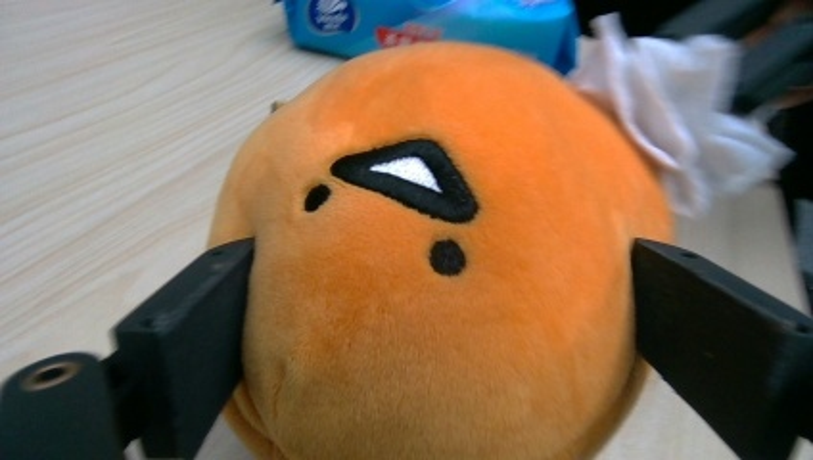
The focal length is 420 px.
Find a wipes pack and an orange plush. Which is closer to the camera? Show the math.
Wipes pack: at (342, 27), depth ≈ 28.0 cm
Orange plush: at (443, 196), depth ≈ 7.3 cm
Comparison: 7.3 < 28.0
Closer to the camera: orange plush
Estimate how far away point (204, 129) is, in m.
0.223
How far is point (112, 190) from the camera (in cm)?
18.4
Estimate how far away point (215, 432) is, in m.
0.115
